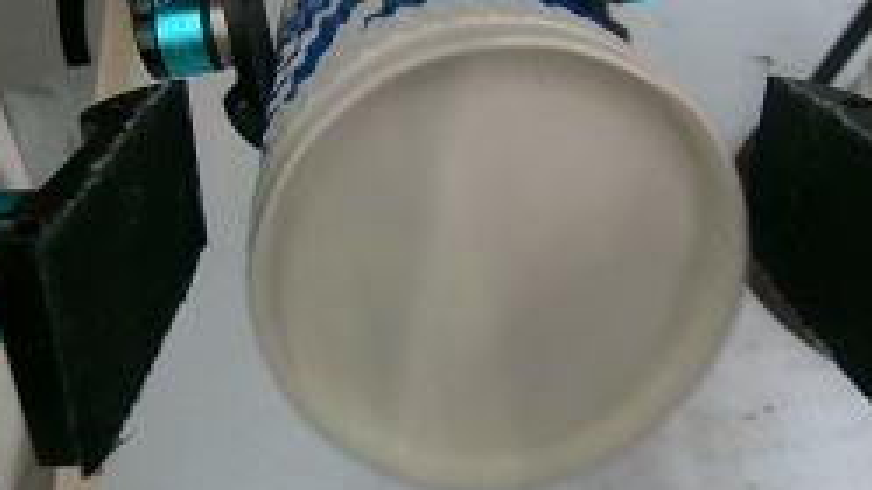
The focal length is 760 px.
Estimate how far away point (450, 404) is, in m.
0.101
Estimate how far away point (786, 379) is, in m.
0.244
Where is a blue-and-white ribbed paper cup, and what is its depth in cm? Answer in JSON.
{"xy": [499, 243], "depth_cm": 9.6}
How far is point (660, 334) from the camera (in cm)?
10.0
